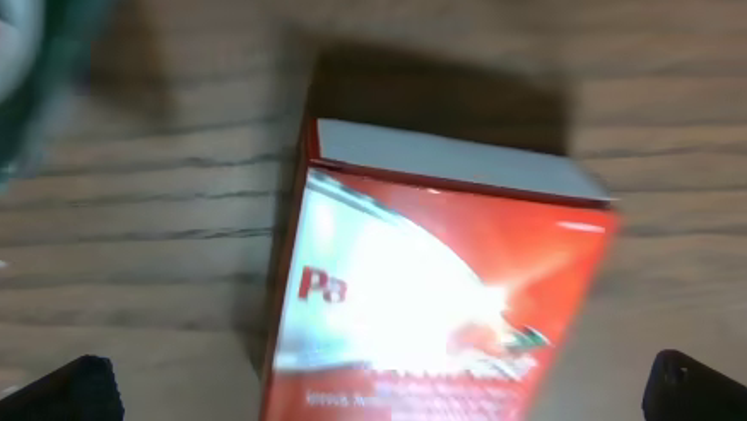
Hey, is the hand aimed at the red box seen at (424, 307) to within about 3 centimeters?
yes

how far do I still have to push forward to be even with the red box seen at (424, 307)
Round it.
3 centimeters

